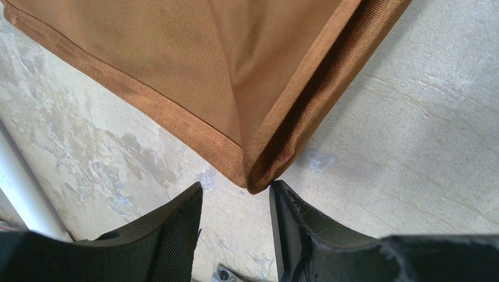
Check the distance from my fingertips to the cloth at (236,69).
Approximately 66 millimetres

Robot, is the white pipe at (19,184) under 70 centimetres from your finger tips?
Yep

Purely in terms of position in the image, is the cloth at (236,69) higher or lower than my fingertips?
Higher

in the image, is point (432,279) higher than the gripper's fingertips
Nope

